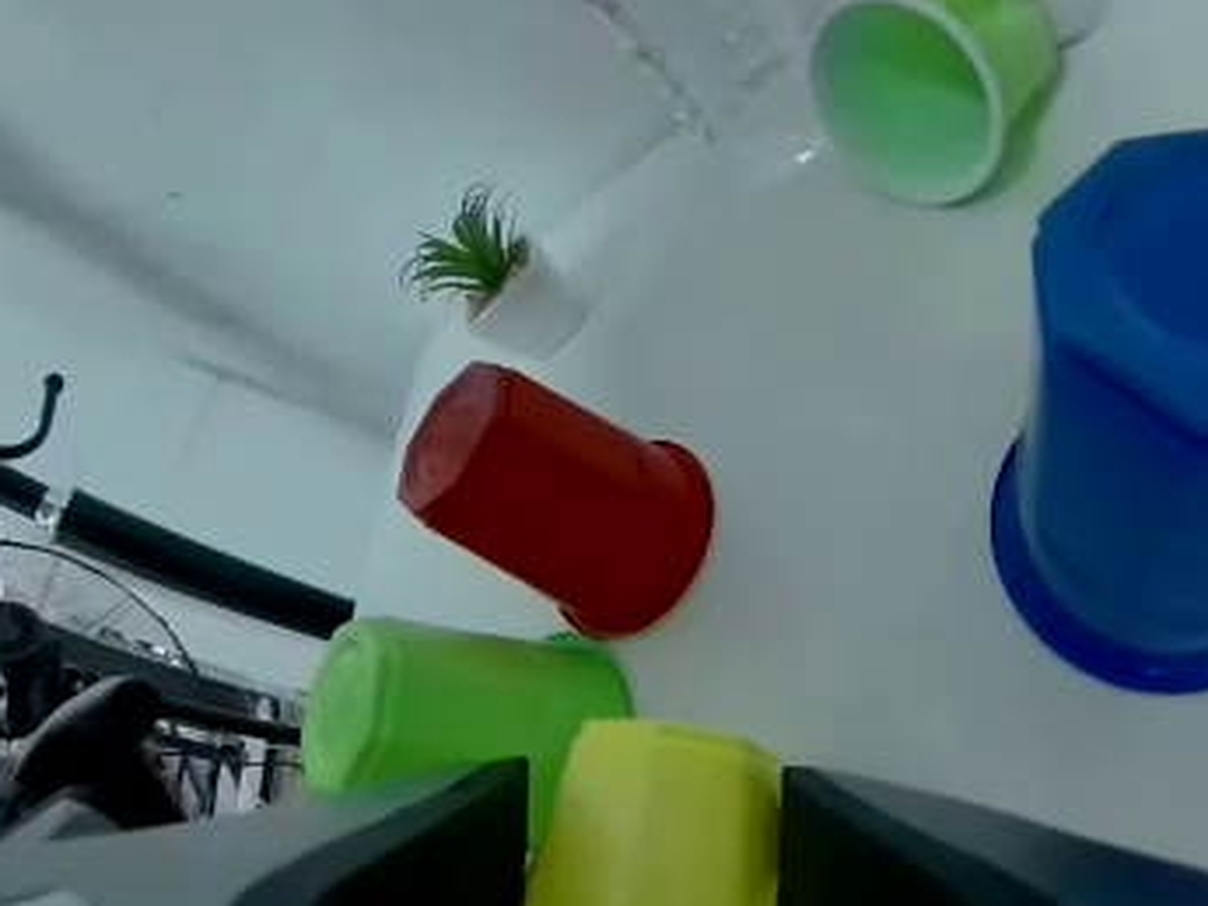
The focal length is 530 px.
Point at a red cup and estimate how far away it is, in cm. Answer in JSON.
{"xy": [589, 512], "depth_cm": 14.0}
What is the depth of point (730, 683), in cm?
14.0
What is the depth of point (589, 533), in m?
0.142
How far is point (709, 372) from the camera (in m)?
0.195
